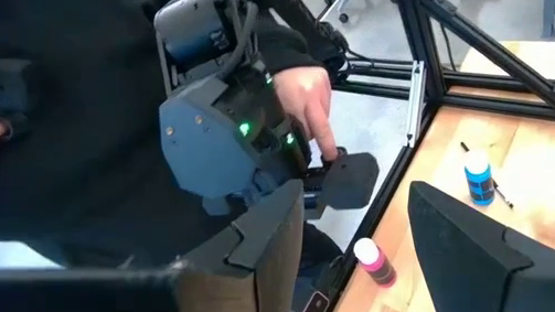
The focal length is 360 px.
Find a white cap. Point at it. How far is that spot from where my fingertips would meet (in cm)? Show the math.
Where the fingertips would meet: pixel (360, 195), depth ≈ 10.9 cm
White cap: pixel (365, 248), depth ≈ 45.0 cm
Forward = object depth - fingertip depth = 45.0 - 10.9 = 34.1 cm
Right of the fingertips ≈ 3.9 cm
Down from the fingertips ≈ 12.5 cm
Total distance = √(forward² + right² + down²) = √(34.1² + 3.9² + 12.5²) = 36.5 cm
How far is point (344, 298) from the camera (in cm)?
52.3
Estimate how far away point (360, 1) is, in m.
2.84
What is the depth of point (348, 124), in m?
1.96
